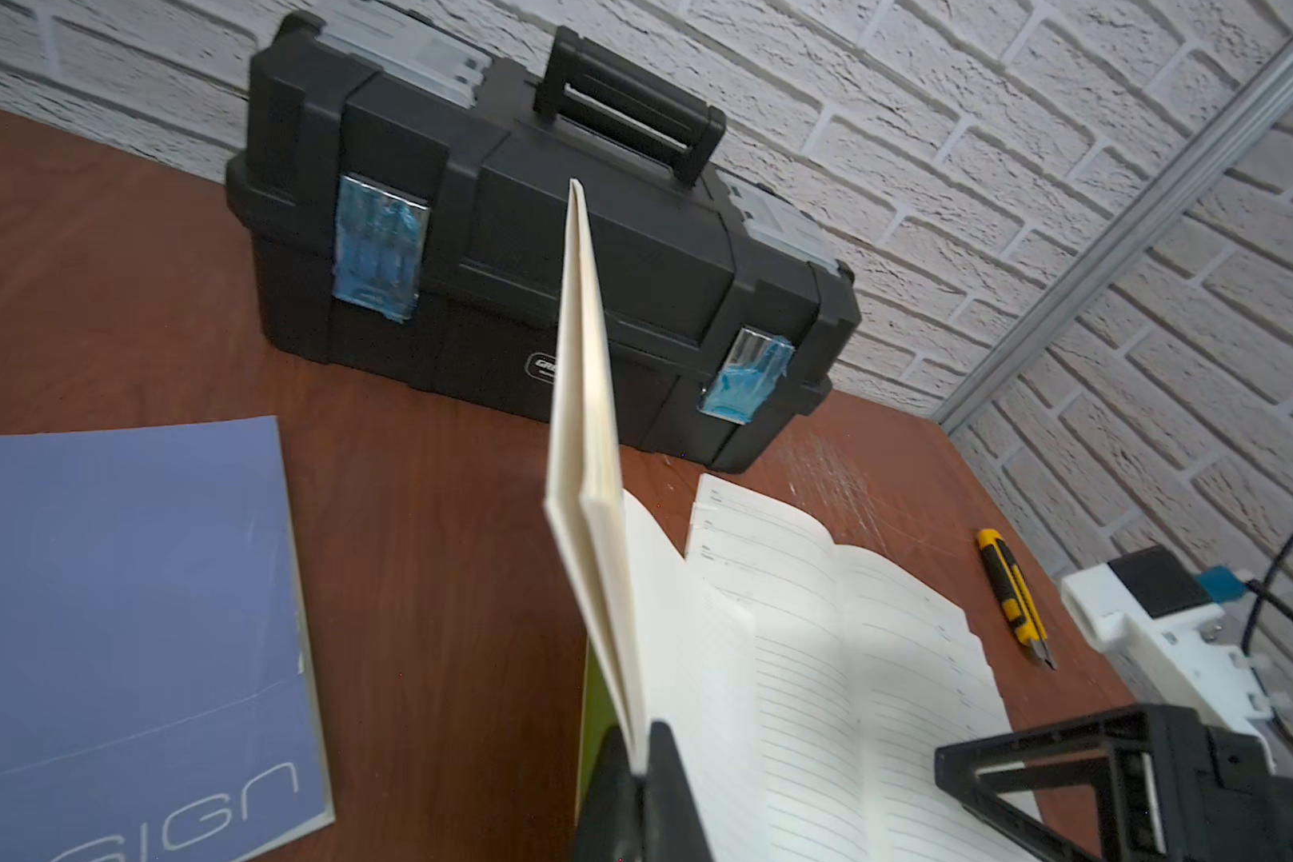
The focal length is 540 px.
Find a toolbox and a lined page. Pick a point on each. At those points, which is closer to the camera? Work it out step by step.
Toolbox: pixel (413, 155), depth ~ 29.0 cm
Lined page: pixel (760, 548), depth ~ 42.8 cm
Compare the depths: 29.0 < 42.8
Answer: toolbox
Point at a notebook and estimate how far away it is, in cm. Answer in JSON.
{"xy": [104, 748], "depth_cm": 20.6}
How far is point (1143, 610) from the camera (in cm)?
24.9
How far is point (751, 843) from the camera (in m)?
0.273
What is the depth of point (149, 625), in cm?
23.7
